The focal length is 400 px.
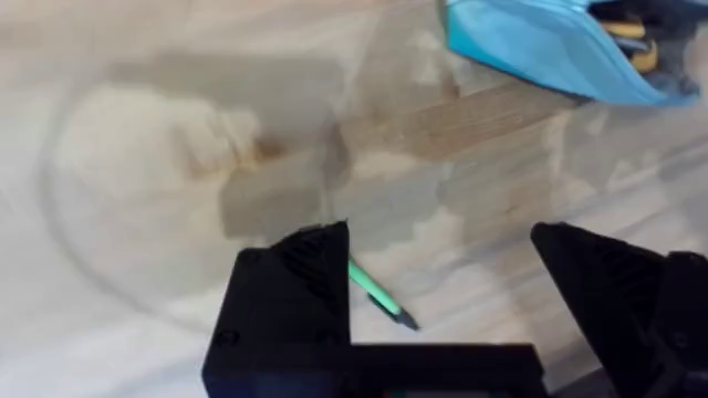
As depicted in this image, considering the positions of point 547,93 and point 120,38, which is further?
point 547,93

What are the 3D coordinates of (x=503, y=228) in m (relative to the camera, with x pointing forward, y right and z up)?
(0.401, 0.152, -0.025)

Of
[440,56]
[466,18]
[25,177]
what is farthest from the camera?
[440,56]

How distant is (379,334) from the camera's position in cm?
38.2

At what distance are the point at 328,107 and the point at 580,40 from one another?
194 millimetres

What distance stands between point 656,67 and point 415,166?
0.247m

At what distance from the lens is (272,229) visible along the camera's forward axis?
0.331 meters

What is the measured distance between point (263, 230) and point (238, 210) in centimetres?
2.6

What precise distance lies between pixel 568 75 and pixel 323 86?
0.676 ft

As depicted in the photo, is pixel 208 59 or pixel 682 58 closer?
pixel 208 59

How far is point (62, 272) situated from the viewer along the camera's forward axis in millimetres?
291

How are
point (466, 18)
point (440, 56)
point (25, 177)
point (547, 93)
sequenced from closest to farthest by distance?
point (25, 177) → point (466, 18) → point (440, 56) → point (547, 93)

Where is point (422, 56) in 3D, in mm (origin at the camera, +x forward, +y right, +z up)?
(343, 60, 124)

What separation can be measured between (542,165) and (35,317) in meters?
0.449

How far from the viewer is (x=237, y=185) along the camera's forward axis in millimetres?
317

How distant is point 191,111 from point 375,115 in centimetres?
14.5

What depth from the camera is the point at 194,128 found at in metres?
0.300

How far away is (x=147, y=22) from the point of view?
28.1 centimetres

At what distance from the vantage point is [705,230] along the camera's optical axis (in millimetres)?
491

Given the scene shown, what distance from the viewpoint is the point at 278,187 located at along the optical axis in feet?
1.070

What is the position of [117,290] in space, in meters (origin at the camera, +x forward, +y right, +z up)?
(0.304, -0.176, -0.066)

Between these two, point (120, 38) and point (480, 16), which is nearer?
point (120, 38)

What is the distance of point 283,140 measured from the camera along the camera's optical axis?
32.1 cm
